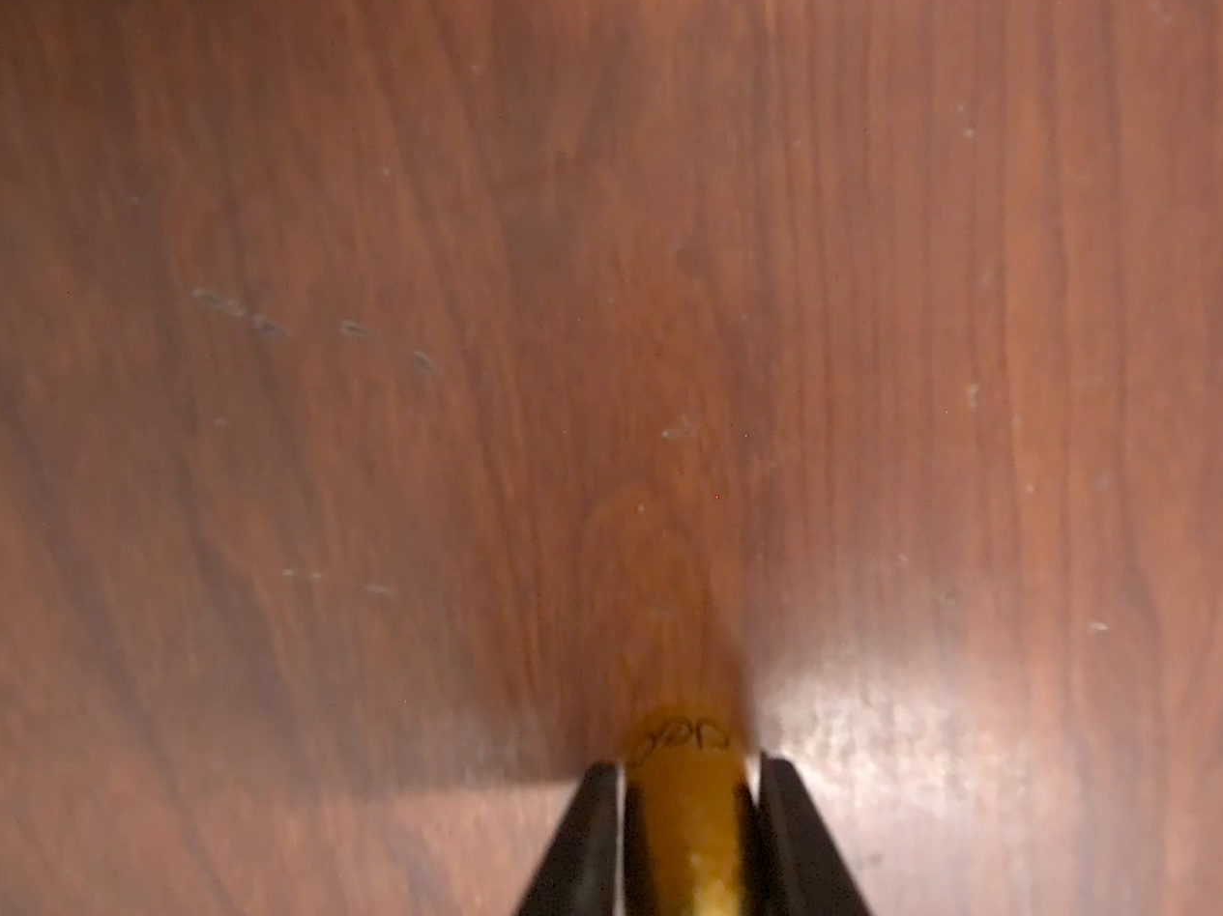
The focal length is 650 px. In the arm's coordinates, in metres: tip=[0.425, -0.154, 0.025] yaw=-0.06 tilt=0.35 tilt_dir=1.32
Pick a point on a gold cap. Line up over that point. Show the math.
Gold cap: pixel (687, 841)
Where the gripper would land: (694, 783)
Offset right in the image ≈ -0.001 m
Offset up in the image ≈ 0.005 m, after correcting for the viewing angle (in raw pixels, the point is below the landing spot)
Image right, in the arm's axes = (cos(yaw), sin(yaw)) = (cos(-0.06), sin(-0.06)) = (0.998, -0.060)
Image up, in the arm's axes = (-sin(yaw), cos(yaw)) = (0.060, 0.998)
Move = offset right * image right + offset up * image up = -0.001 * (0.998, -0.060) + 0.005 * (0.060, 0.998) = (-0.001, 0.005) m
Target = tip + move = (0.425, -0.154) + (-0.001, 0.005) = (0.424, -0.149) m
Length of the move = sqrt((-0.001)^2 + 0.005^2) = 0.005 m
Lined up before moving (within 0.02 m)? 0.005 < 0.02, so yes
